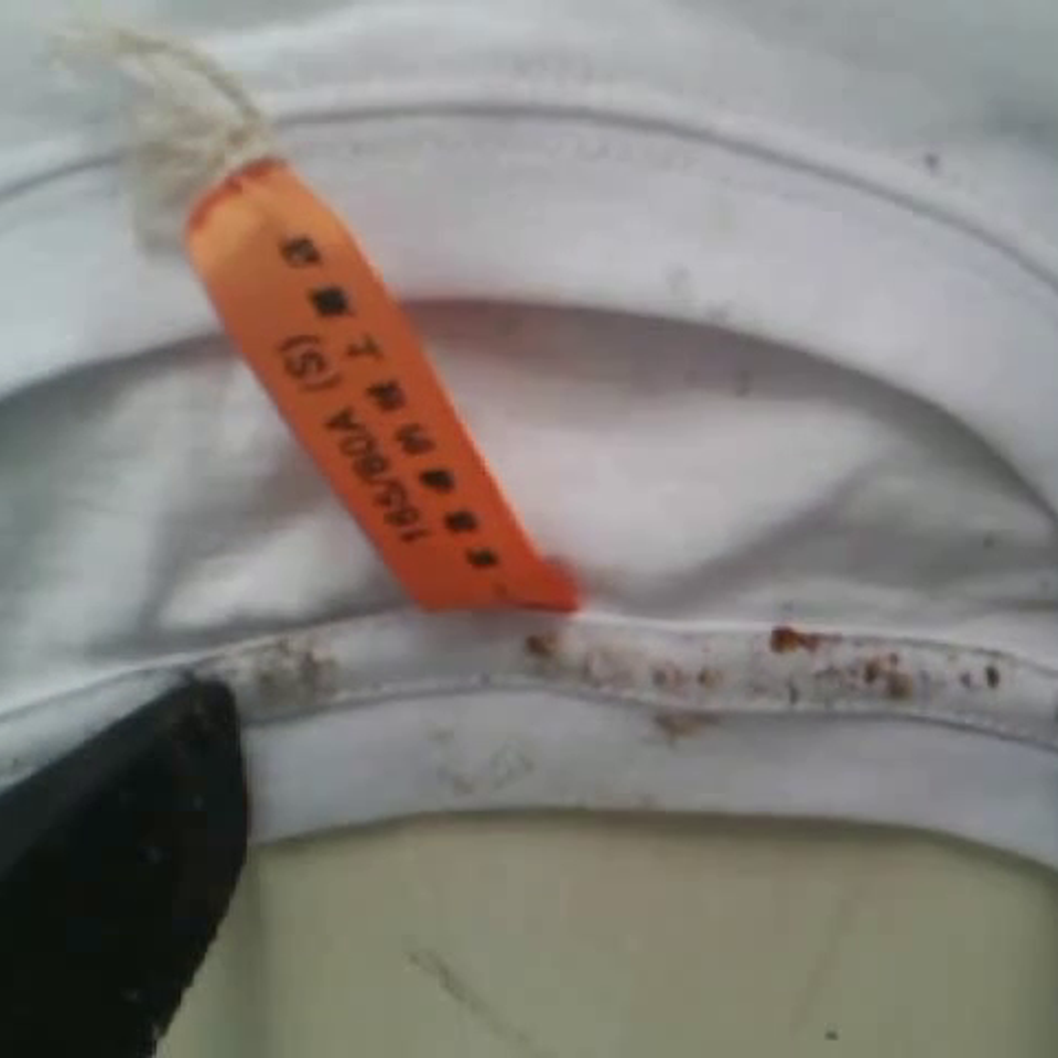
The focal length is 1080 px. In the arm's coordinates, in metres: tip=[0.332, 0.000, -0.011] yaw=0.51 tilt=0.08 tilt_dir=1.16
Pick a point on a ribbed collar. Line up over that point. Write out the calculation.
Ribbed collar: at (688, 739)
Spot straight below the gripper: (673, 751)
Gap right in the picture ≈ 0.002 m
Gap up in the picture ≈ 0.002 m
Picture right, in the arm's axes = (cos(yaw), sin(yaw)) = (cos(0.51), sin(0.51)) = (0.873, 0.488)
Picture up, in the arm's axes = (-sin(yaw), cos(yaw)) = (-0.488, 0.873)
Move = gap right × picture right + gap up × picture up = 0.002 × (0.873, 0.488) + 0.002 × (-0.488, 0.873) = (0.001, 0.003) m
New position = tip + move = (0.332, 0.000) + (0.001, 0.003) = (0.333, 0.003) m
Distance to move = √(0.001² + 0.003²) = 0.003 m
Lined up before moving (within 0.02 m)? 0.003 < 0.02, so yes
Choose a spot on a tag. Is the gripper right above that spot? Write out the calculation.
Tag: at (369, 397)
Spot straight below the gripper: (673, 751)
Gap right in the picture ≈ -0.028 m
Gap up in the picture ≈ 0.043 m
Picture right, in the arm's axes = (cos(yaw), sin(yaw)) = (cos(0.51), sin(0.51)) = (0.873, 0.488)
Picture up, in the arm's axes = (-sin(yaw), cos(yaw)) = (-0.488, 0.873)
Move = gap right × picture right + gap up × picture up = -0.028 × (0.873, 0.488) + 0.043 × (-0.488, 0.873) = (-0.045, 0.024) m
New position = tip + move = (0.332, 0.000) + (-0.045, 0.024) = (0.287, 0.024) m
Distance to move = √((-0.045)² + 0.024²) = 0.051 m
Lined up (within 0.02 m)? 0.051 ≥ 0.02, so no
